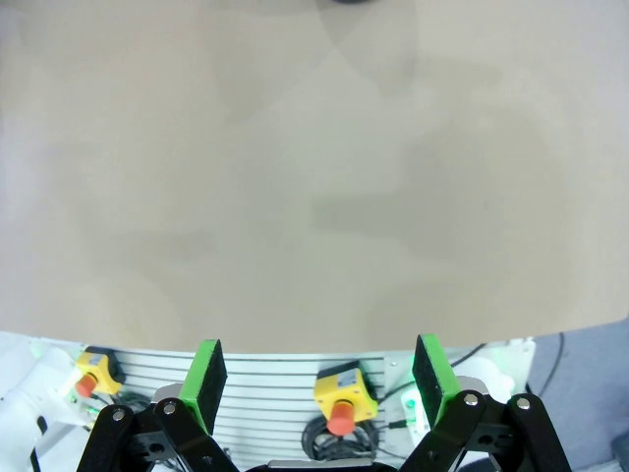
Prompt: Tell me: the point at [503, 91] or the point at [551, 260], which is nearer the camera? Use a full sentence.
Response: Of the point at [551, 260] and the point at [503, 91], the one nearer the lens is the point at [503, 91].

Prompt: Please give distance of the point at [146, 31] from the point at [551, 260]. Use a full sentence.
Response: The 3D distance between the point at [146, 31] and the point at [551, 260] comes to 0.426m.

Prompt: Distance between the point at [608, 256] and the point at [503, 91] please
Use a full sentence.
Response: Measured in 3D, the distance from the point at [608, 256] to the point at [503, 91] is 0.202m.

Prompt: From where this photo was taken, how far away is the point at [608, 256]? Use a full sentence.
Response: In camera coordinates, the point at [608, 256] has a depth of 0.274m.

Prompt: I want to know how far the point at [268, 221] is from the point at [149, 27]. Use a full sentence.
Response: As the crow flies, the point at [268, 221] to the point at [149, 27] is 0.210m.

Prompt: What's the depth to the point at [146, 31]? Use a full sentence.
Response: The camera is separated from the point at [146, 31] by 0.255m.

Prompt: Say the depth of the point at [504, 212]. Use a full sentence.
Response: Measured from the camera, the point at [504, 212] is 0.277m away.

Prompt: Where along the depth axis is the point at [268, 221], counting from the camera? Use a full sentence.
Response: The camera's distance to the point at [268, 221] comes out to 0.310m.

